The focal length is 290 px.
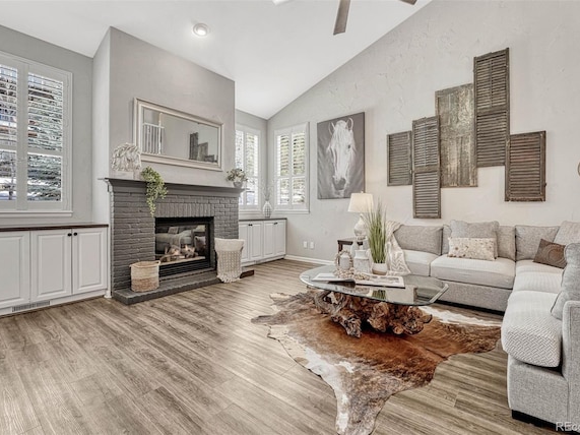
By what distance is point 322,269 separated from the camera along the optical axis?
2.99m

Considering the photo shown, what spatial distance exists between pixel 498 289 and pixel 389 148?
2.55 metres

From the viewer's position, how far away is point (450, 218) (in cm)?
409

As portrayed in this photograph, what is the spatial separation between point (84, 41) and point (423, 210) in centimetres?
506

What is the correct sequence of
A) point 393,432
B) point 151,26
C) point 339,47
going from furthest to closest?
point 339,47
point 151,26
point 393,432

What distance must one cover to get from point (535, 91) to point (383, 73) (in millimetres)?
2058

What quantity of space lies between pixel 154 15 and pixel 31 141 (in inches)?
82.8

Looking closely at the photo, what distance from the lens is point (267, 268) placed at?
5159 mm

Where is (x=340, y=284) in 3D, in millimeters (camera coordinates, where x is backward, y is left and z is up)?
(-2461, -435, -566)

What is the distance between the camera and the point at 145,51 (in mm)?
3886

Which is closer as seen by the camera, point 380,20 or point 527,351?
point 527,351

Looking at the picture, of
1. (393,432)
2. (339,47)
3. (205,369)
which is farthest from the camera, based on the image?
(339,47)

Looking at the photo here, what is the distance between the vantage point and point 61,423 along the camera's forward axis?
1.50 metres

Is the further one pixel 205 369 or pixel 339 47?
pixel 339 47

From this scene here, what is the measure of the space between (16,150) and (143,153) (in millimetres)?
1313

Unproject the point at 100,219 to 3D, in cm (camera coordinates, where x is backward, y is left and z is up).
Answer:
(-383, 246, -2)

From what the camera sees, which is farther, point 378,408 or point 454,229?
point 454,229

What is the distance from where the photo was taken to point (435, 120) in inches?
163

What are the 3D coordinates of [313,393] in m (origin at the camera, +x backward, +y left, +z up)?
(-1.69, -0.14, -1.03)

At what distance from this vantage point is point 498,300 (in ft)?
9.55

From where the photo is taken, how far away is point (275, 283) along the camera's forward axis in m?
4.19

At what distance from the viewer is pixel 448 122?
4053 mm

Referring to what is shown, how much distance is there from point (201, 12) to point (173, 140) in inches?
64.7
